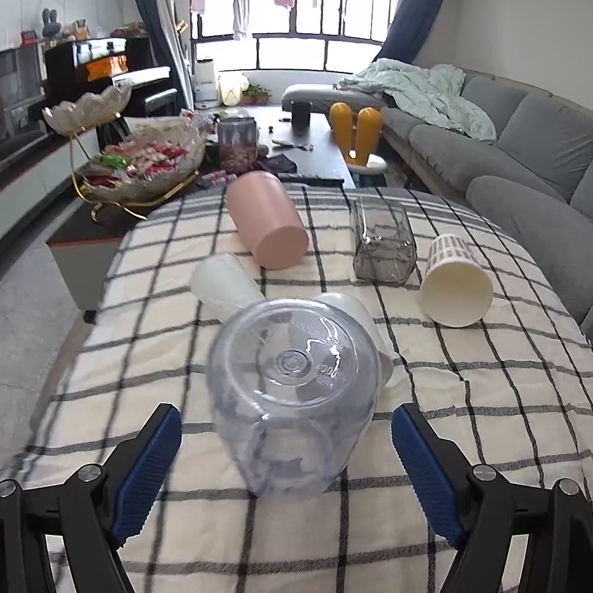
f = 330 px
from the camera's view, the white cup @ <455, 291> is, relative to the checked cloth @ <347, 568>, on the right.
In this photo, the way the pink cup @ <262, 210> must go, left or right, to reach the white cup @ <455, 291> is right.
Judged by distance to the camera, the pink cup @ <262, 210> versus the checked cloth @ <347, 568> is farther.
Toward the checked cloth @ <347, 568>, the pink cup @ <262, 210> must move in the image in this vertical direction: down.
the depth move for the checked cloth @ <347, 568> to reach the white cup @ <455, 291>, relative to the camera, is farther
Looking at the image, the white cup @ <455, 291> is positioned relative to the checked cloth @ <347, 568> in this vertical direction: up.
